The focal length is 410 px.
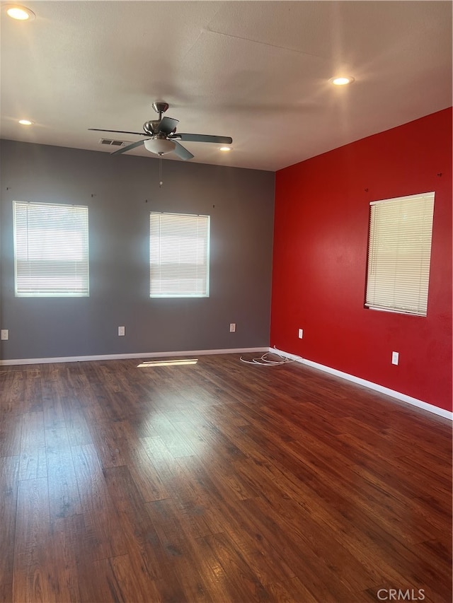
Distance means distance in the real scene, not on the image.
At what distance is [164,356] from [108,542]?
3768mm

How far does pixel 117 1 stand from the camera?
7.02ft

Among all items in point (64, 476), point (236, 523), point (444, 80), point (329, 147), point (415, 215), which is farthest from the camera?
point (329, 147)

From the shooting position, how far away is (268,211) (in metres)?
6.08

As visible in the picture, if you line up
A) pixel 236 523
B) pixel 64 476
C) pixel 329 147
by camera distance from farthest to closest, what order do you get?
pixel 329 147
pixel 64 476
pixel 236 523

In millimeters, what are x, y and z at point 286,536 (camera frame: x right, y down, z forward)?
(285, 1121, 1970)

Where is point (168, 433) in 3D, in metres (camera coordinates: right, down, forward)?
(-0.43, 1.00, 3.11)

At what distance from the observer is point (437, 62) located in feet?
8.81

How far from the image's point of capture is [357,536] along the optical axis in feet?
6.49

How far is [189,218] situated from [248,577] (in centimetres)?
464

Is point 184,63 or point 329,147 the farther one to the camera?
point 329,147

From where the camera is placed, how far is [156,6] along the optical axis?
7.17 ft

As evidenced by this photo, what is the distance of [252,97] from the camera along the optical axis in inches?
132

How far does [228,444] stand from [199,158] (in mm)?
3821

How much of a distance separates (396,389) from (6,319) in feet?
14.5

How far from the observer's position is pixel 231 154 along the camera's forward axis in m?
5.14

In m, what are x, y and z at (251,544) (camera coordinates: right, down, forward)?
(0.12, 1.12, 1.90)

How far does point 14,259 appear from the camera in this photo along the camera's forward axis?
487 cm

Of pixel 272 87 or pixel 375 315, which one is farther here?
pixel 375 315

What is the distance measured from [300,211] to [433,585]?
4489 millimetres

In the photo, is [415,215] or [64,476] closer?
[64,476]

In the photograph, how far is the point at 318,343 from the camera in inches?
204

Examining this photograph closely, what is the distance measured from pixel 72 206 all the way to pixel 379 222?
360cm
